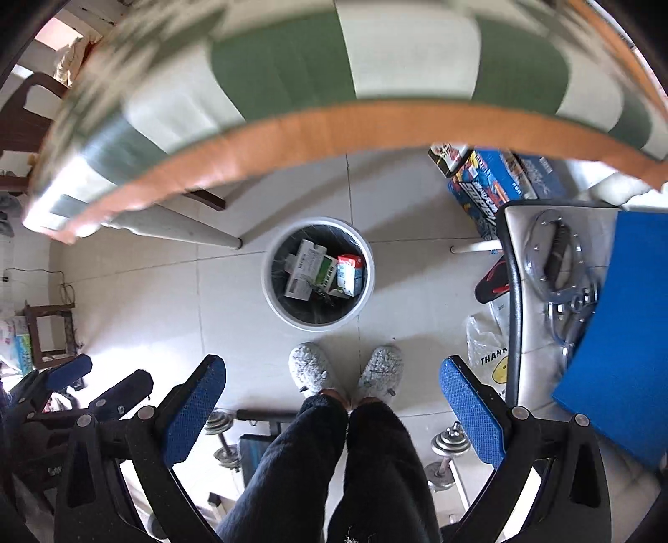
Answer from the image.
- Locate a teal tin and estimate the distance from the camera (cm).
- I can't spot any teal tin.
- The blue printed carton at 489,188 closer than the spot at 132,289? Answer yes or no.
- Yes.
